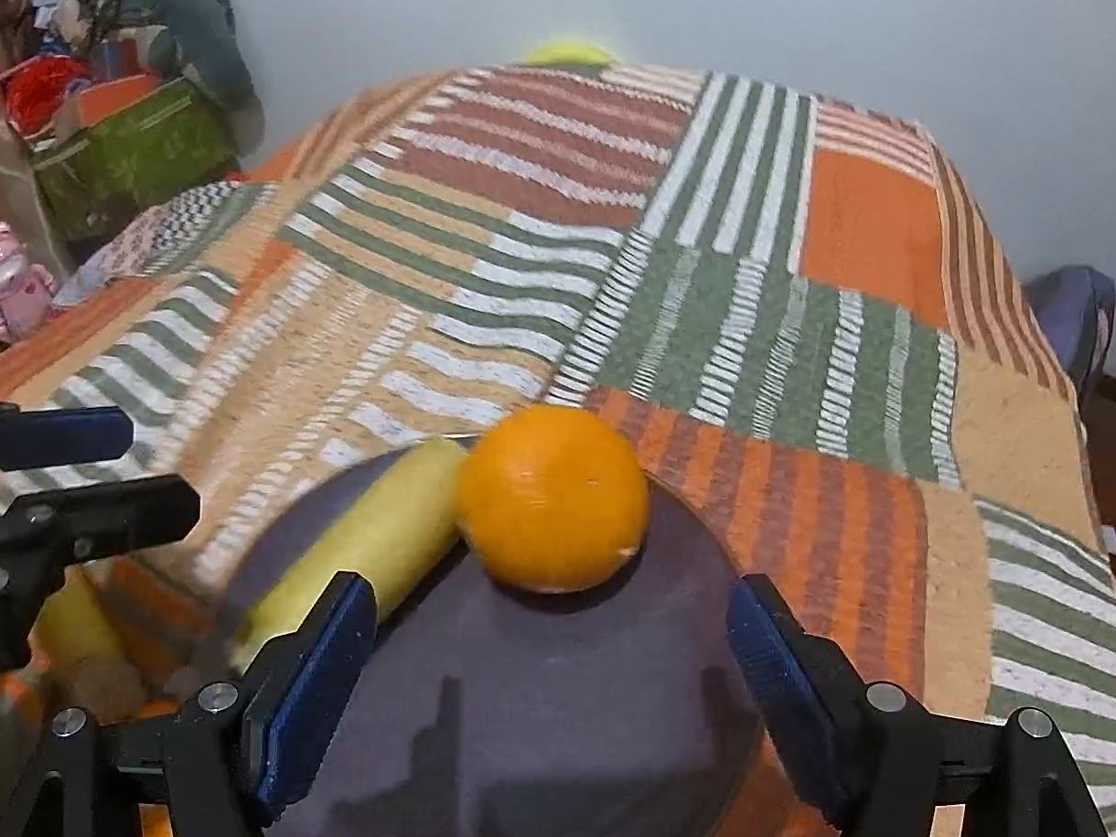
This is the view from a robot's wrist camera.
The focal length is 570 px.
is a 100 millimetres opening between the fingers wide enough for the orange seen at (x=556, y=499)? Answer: yes
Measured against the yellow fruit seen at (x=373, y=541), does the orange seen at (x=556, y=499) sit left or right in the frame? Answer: right
